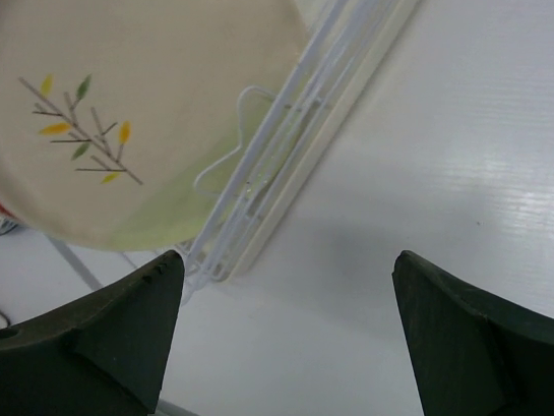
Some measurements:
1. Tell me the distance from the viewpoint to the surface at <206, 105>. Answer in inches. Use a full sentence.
The surface at <206, 105> sits 10.0 in from the camera.
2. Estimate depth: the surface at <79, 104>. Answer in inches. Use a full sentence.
The surface at <79, 104> sits 8.6 in from the camera.
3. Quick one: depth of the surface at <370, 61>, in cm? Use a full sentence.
The surface at <370, 61> lies at roughly 29.8 cm from the camera.
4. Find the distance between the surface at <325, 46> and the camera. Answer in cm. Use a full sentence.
The surface at <325, 46> is at a depth of 29.1 cm.
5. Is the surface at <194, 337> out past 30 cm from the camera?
Yep.
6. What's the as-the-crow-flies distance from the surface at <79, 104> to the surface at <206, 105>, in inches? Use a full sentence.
Taking depth into account, the surface at <79, 104> and the surface at <206, 105> are 2.9 in apart.
